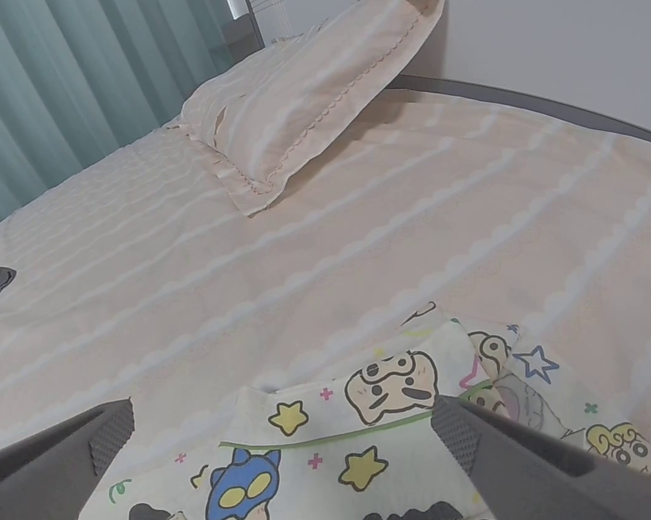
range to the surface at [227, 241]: 0.34 metres
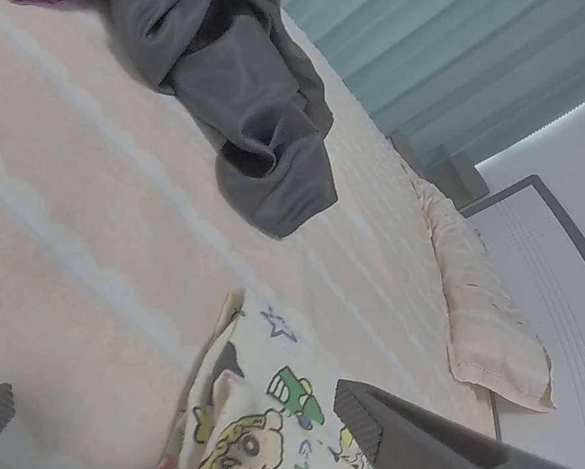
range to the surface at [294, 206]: 0.26 metres
